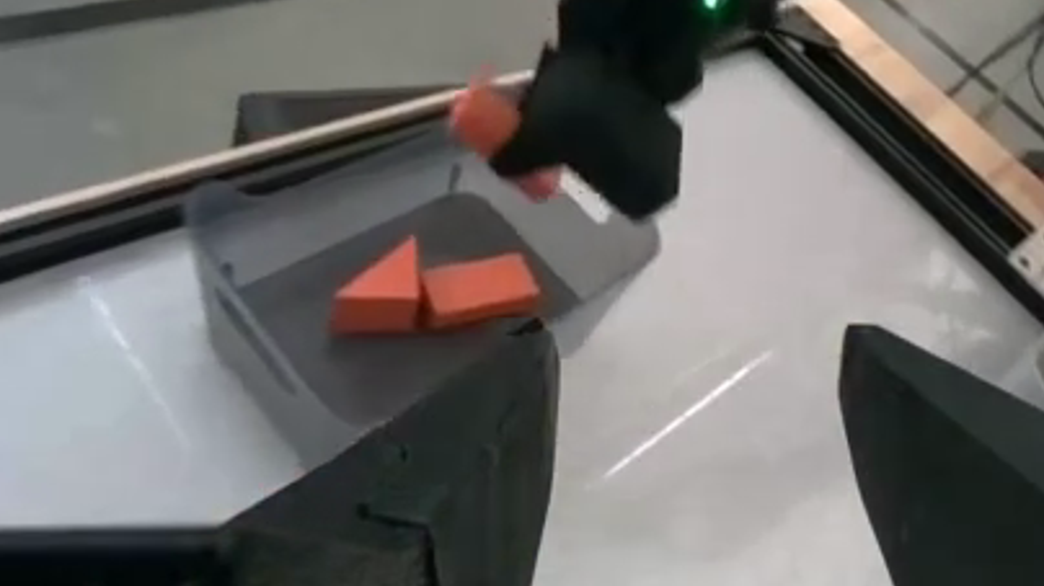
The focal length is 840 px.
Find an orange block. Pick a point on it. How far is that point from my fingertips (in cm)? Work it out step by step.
Where the fingertips would meet: at (705, 357), depth: about 11.0 cm
Orange block: at (484, 290), depth: about 44.8 cm
Forward = object depth - fingertip depth = 44.8 - 11.0 = 33.8 cm
Right of the fingertips: about -8.6 cm
Down from the fingertips: about 2.3 cm
Total distance = sqrt(forward^2 + right^2 + down^2) = sqrt(33.8^2 + (-8.6)^2 + 2.3^2) = 35.0 cm
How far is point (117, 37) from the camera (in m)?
1.611
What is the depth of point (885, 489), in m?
0.091
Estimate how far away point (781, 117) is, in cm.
69.7
